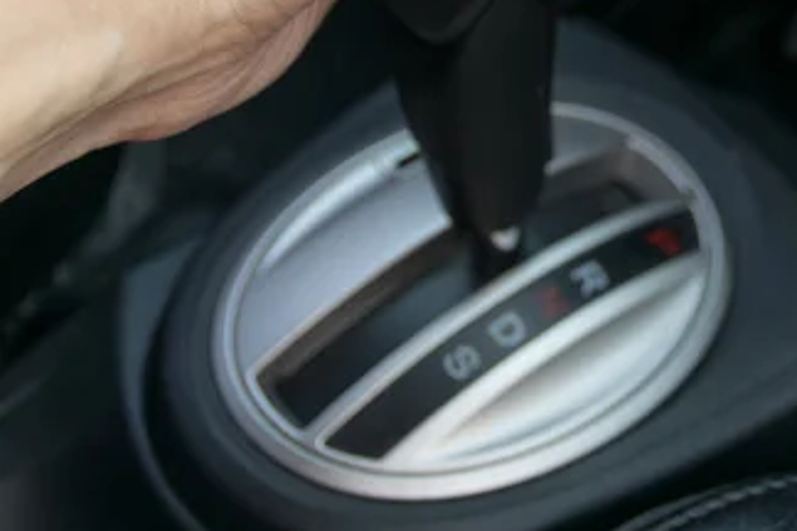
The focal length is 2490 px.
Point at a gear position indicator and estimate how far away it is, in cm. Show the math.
Position in the image: (510, 333)
Opposite edges: (335, 448), (689, 215)
Apparent size = sqrt((689 - 335)^2 + (448 - 215)^2) = 424 px
Actual size ≈ 10.3 cm
Depth = focal length * actual size / apparent size = 2490 * 10.3 / 424 = 60.5 cm
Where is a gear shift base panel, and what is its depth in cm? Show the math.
Position in the image: (458, 335)
Opposite edges: (222, 389), (724, 242)
Apparent size = sqrt((724 - 222)^2 + (389 - 242)^2) = 523 px
Actual size ≈ 12.8 cm
Depth = focal length * actual size / apparent size = 2490 * 12.8 / 523 = 60.9 cm
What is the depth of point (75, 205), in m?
0.656
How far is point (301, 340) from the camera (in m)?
0.610
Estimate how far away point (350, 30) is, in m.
0.738
